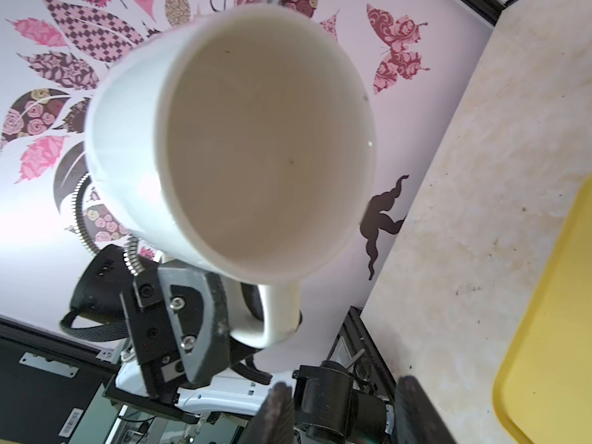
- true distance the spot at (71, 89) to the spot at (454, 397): 32.2 inches
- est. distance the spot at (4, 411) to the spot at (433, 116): 44.0 inches
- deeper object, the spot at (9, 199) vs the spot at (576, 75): the spot at (9, 199)
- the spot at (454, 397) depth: 14.8 inches
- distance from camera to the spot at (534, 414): 10.8 inches
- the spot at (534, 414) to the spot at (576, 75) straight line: 15.3 inches
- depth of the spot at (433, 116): 28.2 inches
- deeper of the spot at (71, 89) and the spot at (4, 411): the spot at (4, 411)
